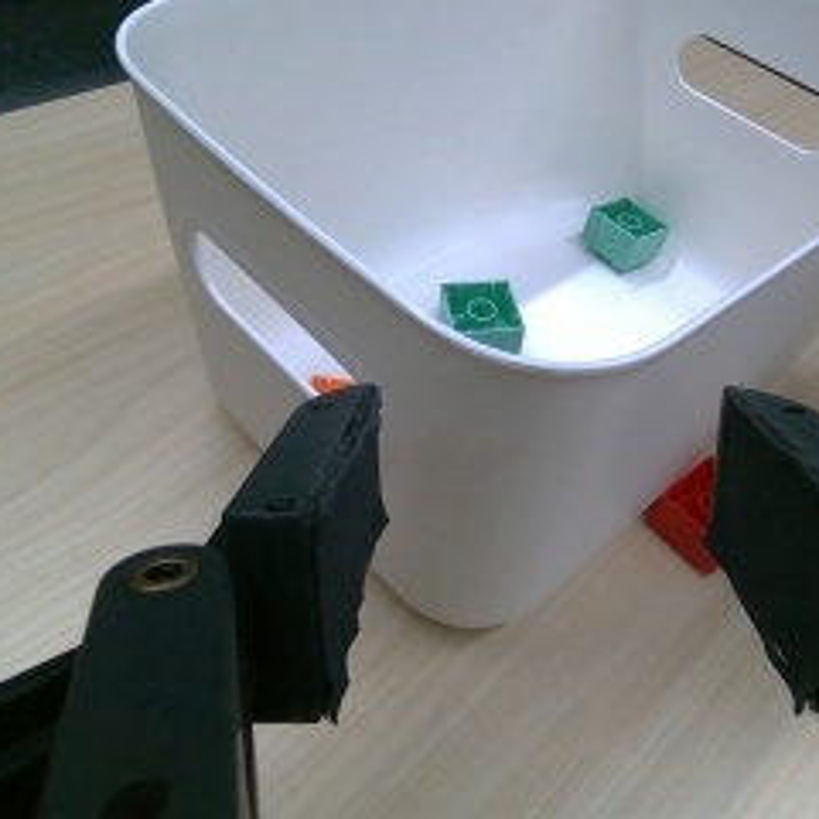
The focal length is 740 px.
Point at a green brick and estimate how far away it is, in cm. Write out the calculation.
Pixel: (626, 233)
Endpoints: (595, 213), (652, 256)
Apparent size = √((652 - 595)² + (256 - 213)²) = 71 px
Physical size ≈ 3.7 cm
Depth = focal length × physical size / apparent size = 740 × 3.7 / 71 = 38.6 cm
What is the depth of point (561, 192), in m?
0.403
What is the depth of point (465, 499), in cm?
18.1
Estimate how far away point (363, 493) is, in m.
0.094
